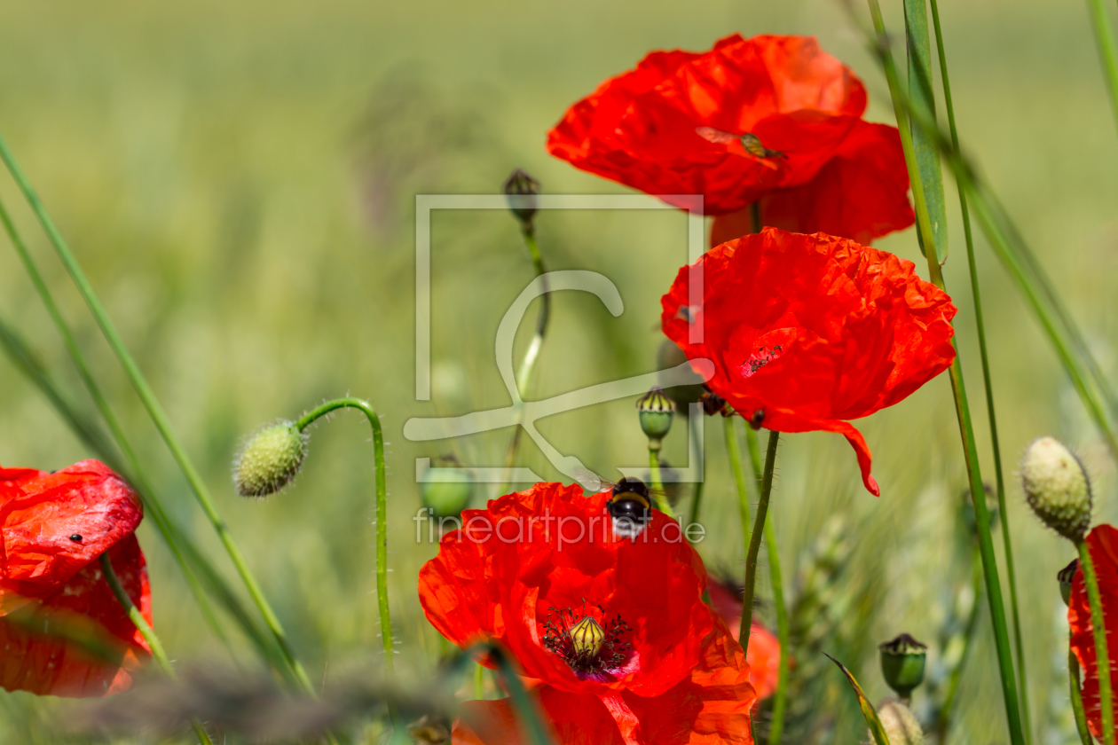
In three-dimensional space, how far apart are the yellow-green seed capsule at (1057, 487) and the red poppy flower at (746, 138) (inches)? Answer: 3.9 inches
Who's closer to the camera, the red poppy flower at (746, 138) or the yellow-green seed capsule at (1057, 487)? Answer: the yellow-green seed capsule
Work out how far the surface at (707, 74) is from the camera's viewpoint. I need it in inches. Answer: 13.5 inches
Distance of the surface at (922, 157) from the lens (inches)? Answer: 10.9 inches
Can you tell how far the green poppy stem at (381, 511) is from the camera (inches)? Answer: 11.0 inches
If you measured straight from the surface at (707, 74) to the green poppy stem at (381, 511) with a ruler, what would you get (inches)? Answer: 5.2 inches
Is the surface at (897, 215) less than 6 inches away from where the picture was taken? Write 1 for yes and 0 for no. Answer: 0
